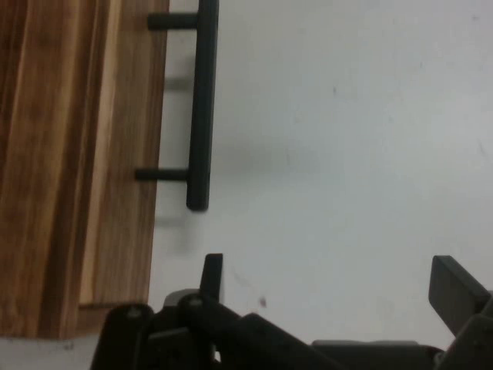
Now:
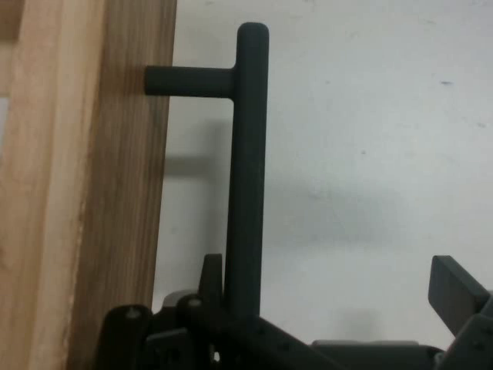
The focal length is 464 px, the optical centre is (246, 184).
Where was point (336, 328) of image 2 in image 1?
[407, 174]
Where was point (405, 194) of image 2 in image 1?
[451, 90]
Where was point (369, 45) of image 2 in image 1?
out of view
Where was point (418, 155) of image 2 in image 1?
[460, 65]
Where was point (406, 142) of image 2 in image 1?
[451, 57]
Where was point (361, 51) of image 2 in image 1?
out of view
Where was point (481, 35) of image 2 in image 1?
out of view
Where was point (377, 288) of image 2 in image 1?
[434, 149]
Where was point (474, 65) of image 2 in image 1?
out of view
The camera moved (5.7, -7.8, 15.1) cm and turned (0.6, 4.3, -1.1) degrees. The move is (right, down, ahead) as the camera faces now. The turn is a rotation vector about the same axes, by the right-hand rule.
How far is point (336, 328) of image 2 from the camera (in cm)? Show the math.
Same point in image 1: (407, 174)
Lens distortion: small
With the camera's turn undone = (407, 174) rotated by (-0.6, -4.3, 1.1) degrees = (369, 182)
Shift in y = 182 - 328 = -146 px
Pixels from centre = 182 - 184 = -2 px
Depth = (focal length * move down - pixels from centre * move ahead) / shift = (464 * (-7.8) - (-2) * 15.1) / (-146) = (-3619.2 - (-30.2)) / (-146) = -3589 / (-146) = 24.6 cm
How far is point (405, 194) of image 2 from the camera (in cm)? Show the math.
Same point in image 1: (451, 90)
Lens distortion: small
With the camera's turn undone = (451, 90) rotated by (-0.6, -4.3, 1.1) degrees = (412, 101)
Shift in y = 101 - 194 = -93 px
Pixels from centre = 101 - 184 = -83 px
Depth = (focal length * move down - pixels from centre * move ahead) / shift = (464 * (-7.8) - (-83) * 15.1) / (-93) = (-3619.2 - (-1253.3)) / (-93) = -2365.9 / (-93) = 25.4 cm
